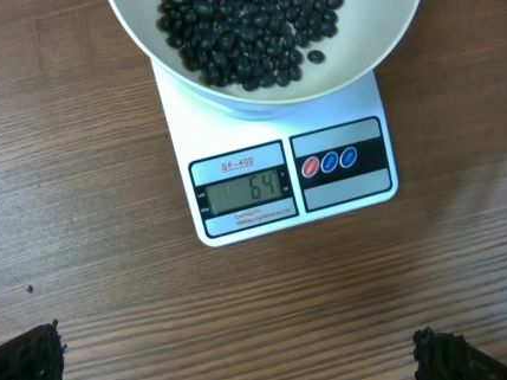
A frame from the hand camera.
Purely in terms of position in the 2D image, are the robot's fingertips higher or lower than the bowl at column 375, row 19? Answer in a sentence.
The robot's fingertips are lower in the 2D image.
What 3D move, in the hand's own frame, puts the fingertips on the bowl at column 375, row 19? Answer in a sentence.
Move 73 mm to the right, 76 mm up and 178 mm forward.
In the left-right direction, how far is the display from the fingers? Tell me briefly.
Looks like 4 mm to the right.
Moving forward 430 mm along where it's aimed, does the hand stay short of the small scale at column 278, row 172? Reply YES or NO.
NO.
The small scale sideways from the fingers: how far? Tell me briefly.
Maybe 21 mm to the right.
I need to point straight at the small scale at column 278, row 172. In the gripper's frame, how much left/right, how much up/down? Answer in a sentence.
Aligning the claw with the small scale at column 278, row 172 in gripper coordinates takes 21 mm to the right and 21 mm down.
